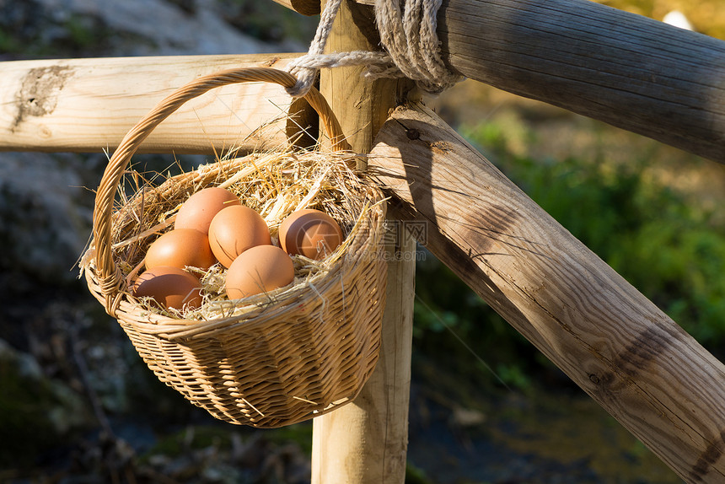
### Please estimate how far the wicker basket located at 261,331 lies from the brown egg located at 180,250. Report lengths in inches. Format: JSON
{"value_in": 6.6}

### Please work out how wide the wicker basket located at 261,331 is. Report lengths in inches. Format: JSON
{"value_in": 9.8}

### Which is closer: the brown egg located at 180,250, the wicker basket located at 261,331? Format: JSON
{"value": "wicker basket"}

### Next: overall length of the brown egg located at 180,250. Report lengths in inches. Format: JSON
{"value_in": 2.2}

